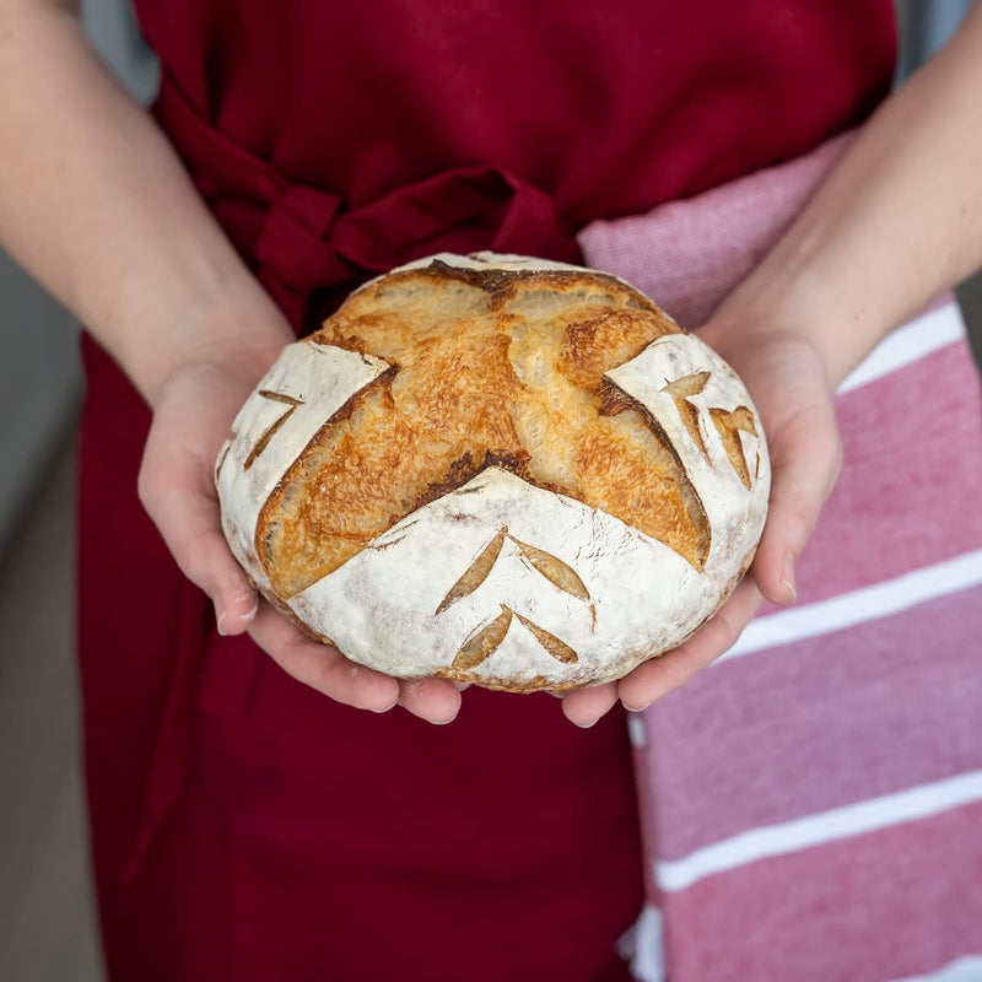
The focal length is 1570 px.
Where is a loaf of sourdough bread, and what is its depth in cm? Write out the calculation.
Location: (496, 474)
Edges: (216, 474), (766, 479)
Size in pixels = √((766 − 216)² + (479 − 474)²) = 550 px
Actual size ≈ 20.5 cm
Distance from the camera = focal length × actual size ÷ size in pixels = 1570 × 20.5 ÷ 550 = 58.5 cm
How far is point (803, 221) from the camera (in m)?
0.69
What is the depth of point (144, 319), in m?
0.69
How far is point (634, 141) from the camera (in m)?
0.68
